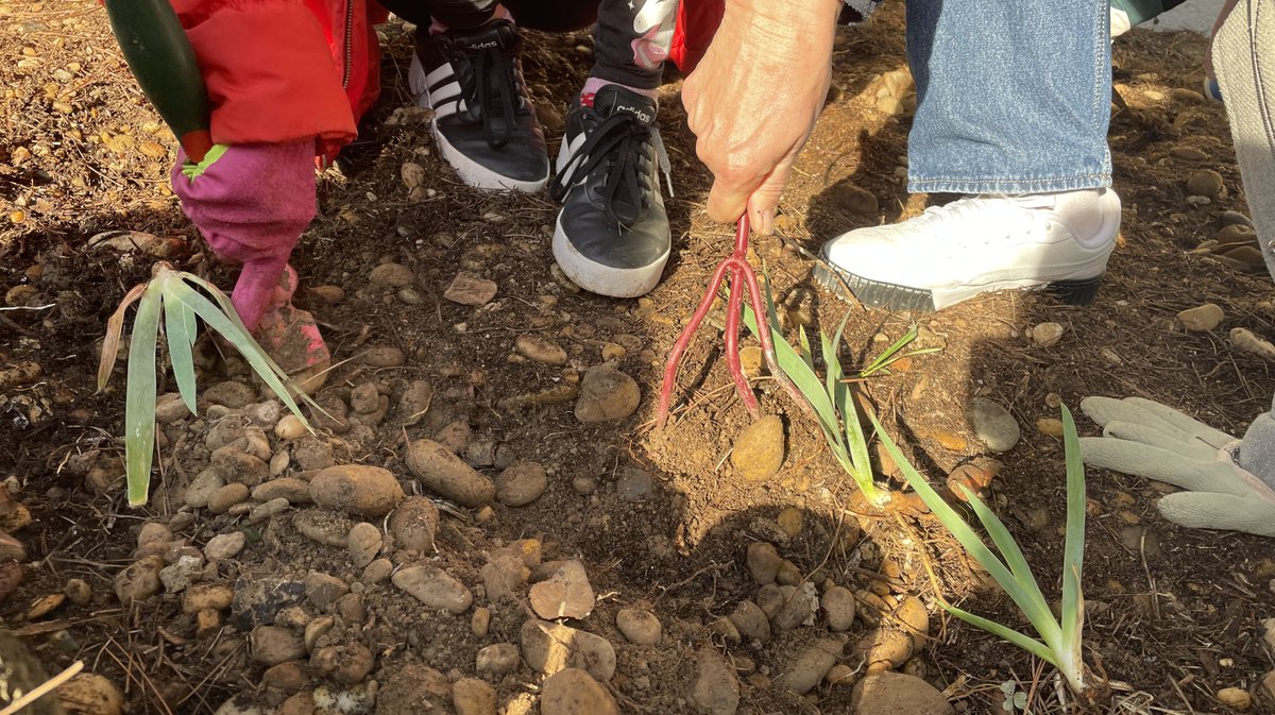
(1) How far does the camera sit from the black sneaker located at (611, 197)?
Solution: I'd estimate 109.1 cm.
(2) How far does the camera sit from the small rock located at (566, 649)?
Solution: I'd estimate 77.0 cm.
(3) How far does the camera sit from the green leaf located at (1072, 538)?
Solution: I'd estimate 80.6 cm.
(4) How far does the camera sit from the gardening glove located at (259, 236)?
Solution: I'd estimate 90.7 cm.
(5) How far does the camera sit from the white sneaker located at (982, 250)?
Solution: I'd estimate 109.5 cm.
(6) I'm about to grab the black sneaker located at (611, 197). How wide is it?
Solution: 10.5 cm, roughly.
